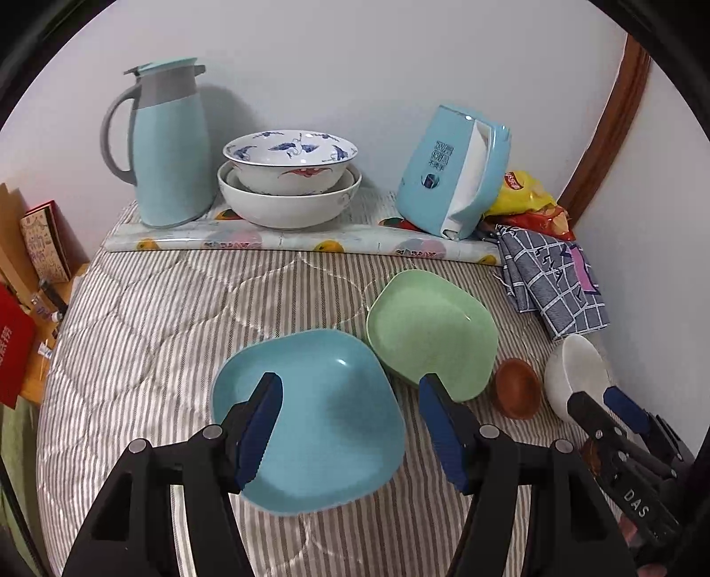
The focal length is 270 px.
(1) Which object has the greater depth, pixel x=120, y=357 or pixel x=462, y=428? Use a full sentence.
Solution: In this photo, of pixel x=120, y=357 and pixel x=462, y=428, the more distant one is pixel x=120, y=357.
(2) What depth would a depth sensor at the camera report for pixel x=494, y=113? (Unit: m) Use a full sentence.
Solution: Pixel x=494, y=113 is at a depth of 0.365 m.
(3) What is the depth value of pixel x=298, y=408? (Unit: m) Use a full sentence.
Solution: From the viewpoint of this photo, pixel x=298, y=408 is 0.223 m away.
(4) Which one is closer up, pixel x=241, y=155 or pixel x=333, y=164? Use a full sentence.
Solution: Comparing pixel x=241, y=155 and pixel x=333, y=164, the smaller distance from the camera belongs to pixel x=333, y=164.
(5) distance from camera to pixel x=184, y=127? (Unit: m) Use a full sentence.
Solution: The picture puts pixel x=184, y=127 at a depth of 0.239 m.
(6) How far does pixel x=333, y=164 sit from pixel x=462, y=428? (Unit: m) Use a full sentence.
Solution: The 3D distance between pixel x=462, y=428 and pixel x=333, y=164 comes to 0.291 m.
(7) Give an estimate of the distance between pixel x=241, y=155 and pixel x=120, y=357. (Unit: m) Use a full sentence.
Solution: Pixel x=241, y=155 and pixel x=120, y=357 are 0.309 m apart.
